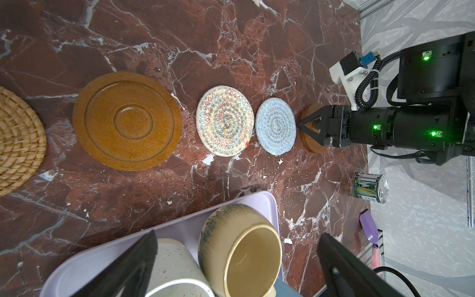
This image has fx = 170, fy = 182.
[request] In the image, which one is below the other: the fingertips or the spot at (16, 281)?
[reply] The spot at (16, 281) appears below the fingertips in the image.
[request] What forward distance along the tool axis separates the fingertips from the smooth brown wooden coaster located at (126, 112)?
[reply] Roughly 0.132 m.
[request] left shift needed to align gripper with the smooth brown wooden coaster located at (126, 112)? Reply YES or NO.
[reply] YES.
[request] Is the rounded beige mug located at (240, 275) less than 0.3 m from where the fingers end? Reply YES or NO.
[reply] YES.
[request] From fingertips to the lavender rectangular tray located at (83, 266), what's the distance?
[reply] The lavender rectangular tray is 0.196 m away.
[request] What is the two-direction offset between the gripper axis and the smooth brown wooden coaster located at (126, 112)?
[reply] It's 0.131 m to the left and 0.034 m up in the gripper's frame.
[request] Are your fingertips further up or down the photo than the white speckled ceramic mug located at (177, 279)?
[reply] In the photo, the fingertips appear further up.
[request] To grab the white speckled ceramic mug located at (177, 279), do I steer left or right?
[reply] That's left.
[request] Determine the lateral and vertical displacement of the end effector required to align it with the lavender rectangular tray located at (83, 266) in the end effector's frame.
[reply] The alignment correction needed for the lavender rectangular tray located at (83, 266) in the gripper's own frame is 0.164 m to the left and 0.098 m down.
